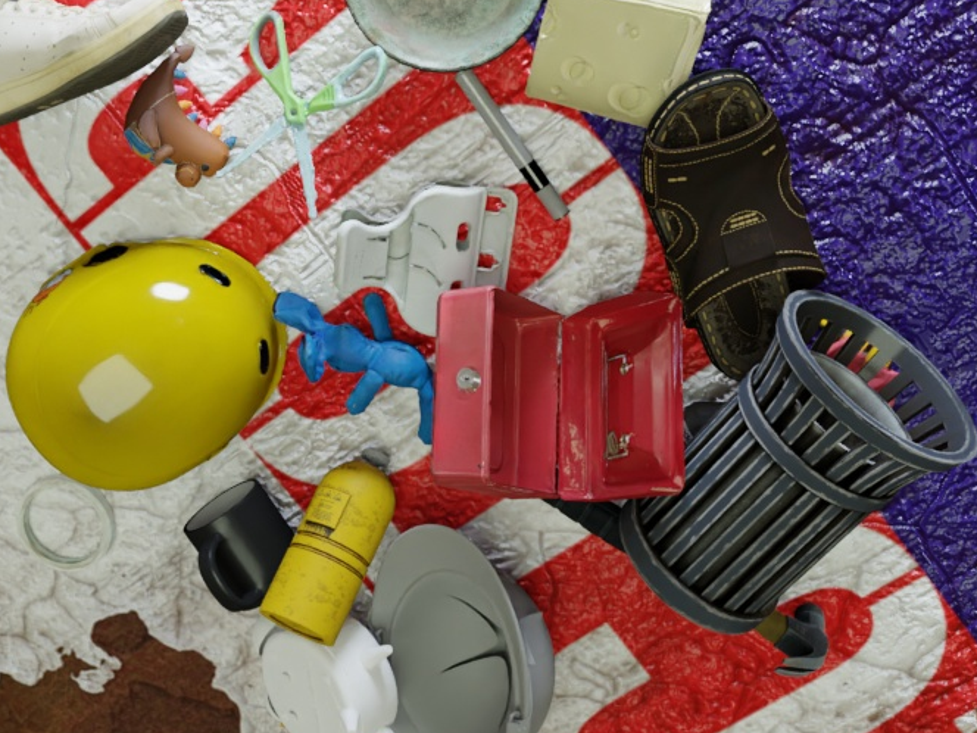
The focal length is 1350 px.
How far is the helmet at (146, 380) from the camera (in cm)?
111.3
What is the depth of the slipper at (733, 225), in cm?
100.5
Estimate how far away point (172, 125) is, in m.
1.056
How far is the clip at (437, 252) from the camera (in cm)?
108.8
